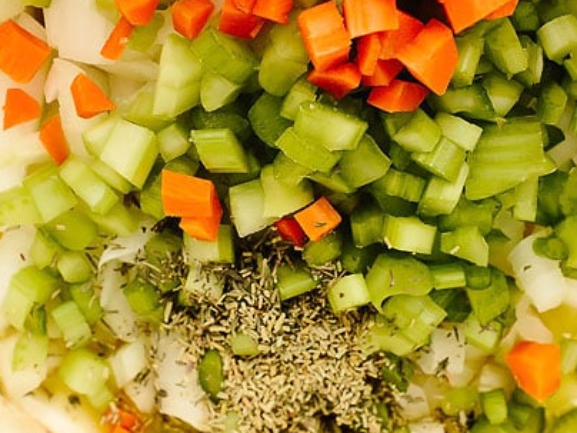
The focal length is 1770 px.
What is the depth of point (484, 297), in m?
0.379
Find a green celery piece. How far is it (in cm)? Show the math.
Position in the image: (507, 157)
Opposite edges: (466, 192), (542, 126)
Size in the image = √((542 − 466)² + (192 − 126)²) = 101 px
True size ≈ 2.1 cm
Distance = focal length × true size ÷ size in the image = 1770 × 2.1 ÷ 101 = 36.8 cm
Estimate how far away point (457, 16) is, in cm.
34.8
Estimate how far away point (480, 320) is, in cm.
38.4
